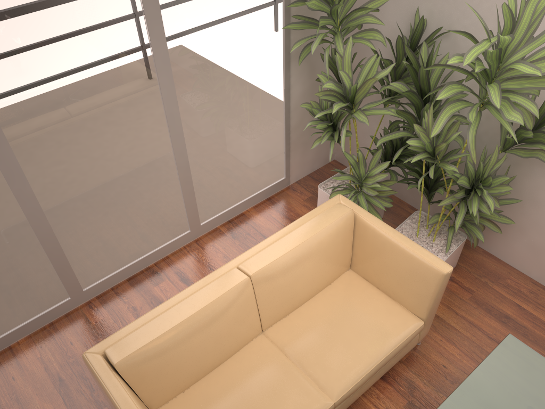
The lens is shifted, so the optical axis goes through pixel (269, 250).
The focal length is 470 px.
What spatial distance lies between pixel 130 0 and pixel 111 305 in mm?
2011

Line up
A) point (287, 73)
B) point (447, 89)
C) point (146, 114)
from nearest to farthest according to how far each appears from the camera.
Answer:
point (447, 89) < point (146, 114) < point (287, 73)

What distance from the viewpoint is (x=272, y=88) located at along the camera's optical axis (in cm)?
351

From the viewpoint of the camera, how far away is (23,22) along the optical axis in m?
2.22

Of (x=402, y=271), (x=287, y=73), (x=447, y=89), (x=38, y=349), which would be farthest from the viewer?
(x=287, y=73)

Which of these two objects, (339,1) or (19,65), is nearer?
(19,65)

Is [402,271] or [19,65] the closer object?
[19,65]

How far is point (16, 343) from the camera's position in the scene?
3230 mm

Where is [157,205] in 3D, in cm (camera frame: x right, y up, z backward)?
(-81, 32, -340)

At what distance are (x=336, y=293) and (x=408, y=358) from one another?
66 cm

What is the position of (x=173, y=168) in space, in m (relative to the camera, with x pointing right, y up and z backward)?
(-0.67, 0.57, -3.31)

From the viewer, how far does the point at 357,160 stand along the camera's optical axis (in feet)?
11.5

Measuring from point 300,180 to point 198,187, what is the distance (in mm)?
1167

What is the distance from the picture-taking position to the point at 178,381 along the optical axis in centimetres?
243

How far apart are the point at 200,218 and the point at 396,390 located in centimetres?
195

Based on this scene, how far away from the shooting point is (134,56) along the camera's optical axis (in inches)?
105

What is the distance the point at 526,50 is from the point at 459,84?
0.30m

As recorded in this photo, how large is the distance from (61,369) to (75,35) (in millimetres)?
2031

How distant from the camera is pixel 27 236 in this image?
2.85 metres

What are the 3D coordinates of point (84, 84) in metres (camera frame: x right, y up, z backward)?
(-1.01, 0.91, -2.57)

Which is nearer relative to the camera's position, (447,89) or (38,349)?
(447,89)

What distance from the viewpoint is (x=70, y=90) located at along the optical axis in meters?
2.54

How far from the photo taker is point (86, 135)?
2740 millimetres
